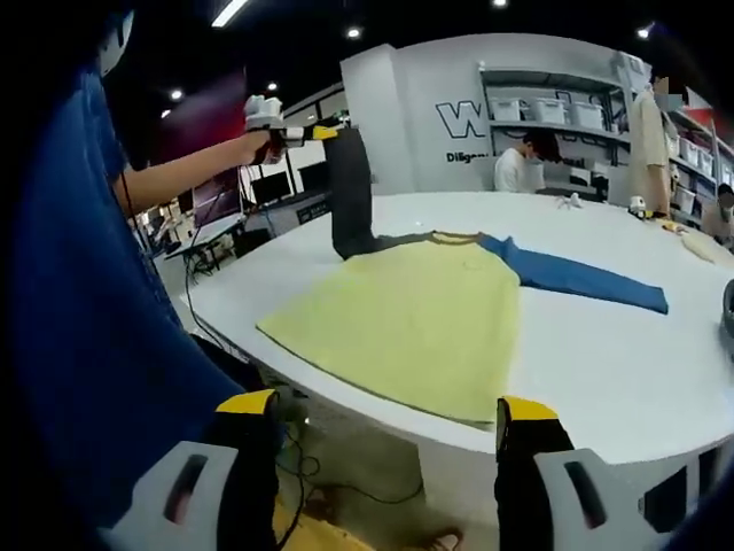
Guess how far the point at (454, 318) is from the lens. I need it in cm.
30.0 cm
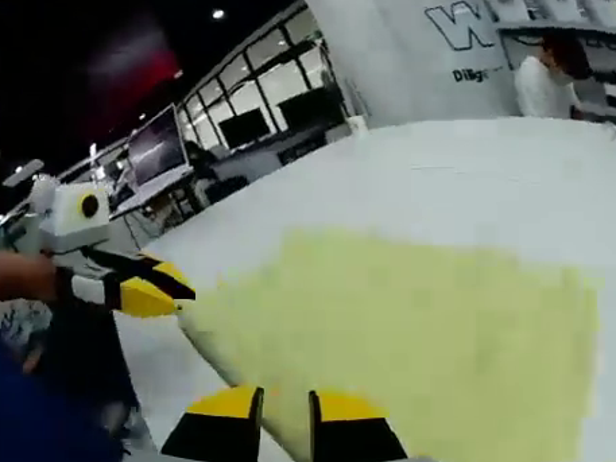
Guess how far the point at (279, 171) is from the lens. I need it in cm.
94.1 cm
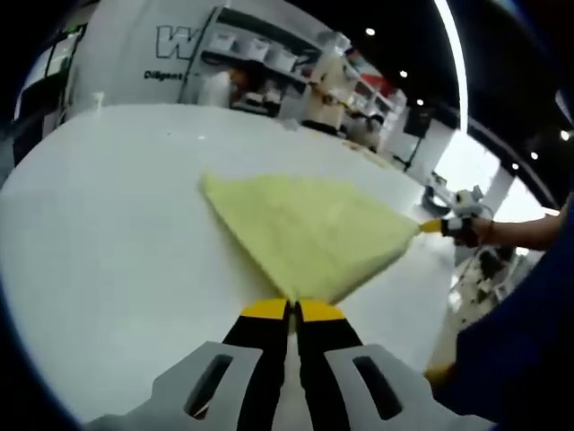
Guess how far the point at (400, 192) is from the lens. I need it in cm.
72.4 cm
